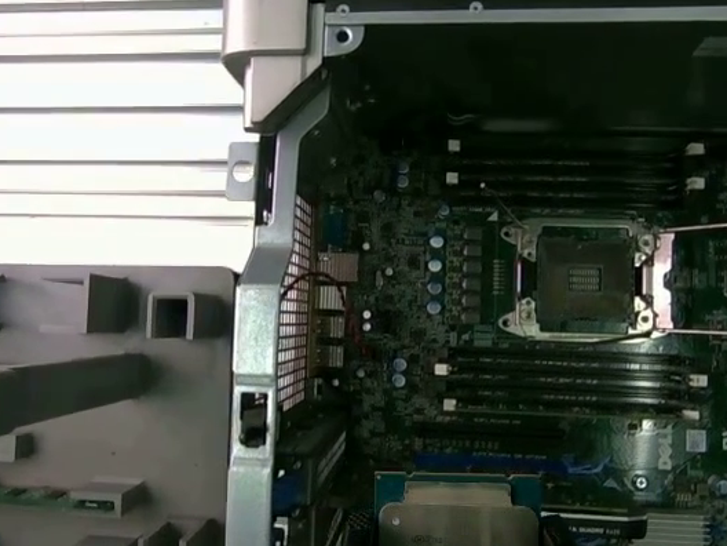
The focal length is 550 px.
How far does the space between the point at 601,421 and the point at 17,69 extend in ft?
1.56

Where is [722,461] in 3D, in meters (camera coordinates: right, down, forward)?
(0.214, 0.112, 0.311)

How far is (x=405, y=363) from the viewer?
1.084ft

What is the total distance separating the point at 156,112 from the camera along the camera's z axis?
0.40 m

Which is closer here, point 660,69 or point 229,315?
point 660,69

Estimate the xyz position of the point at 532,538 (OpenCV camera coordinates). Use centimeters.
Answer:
(4.3, 6.8, 13.6)

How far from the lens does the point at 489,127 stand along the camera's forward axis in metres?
0.33

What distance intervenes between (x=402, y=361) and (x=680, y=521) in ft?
0.61

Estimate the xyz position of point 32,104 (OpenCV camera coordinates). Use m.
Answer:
(-0.244, -0.124, 0.410)

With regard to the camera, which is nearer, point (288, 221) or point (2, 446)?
point (288, 221)

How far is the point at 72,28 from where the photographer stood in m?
0.41

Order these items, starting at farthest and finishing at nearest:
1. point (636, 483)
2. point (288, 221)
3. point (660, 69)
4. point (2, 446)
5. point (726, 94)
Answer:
point (2, 446)
point (636, 483)
point (726, 94)
point (660, 69)
point (288, 221)

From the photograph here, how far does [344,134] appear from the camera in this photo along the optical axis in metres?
0.28

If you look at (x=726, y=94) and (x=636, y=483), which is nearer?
(x=726, y=94)

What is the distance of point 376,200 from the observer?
348 millimetres

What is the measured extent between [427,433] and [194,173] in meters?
0.24

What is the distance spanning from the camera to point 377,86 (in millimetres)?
279

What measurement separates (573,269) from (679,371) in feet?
0.28

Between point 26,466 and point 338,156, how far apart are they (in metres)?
0.31

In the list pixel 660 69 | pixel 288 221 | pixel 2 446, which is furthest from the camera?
pixel 2 446

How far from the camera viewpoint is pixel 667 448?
315 mm

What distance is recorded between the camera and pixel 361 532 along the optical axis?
132 mm

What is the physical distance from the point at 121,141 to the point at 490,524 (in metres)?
0.37
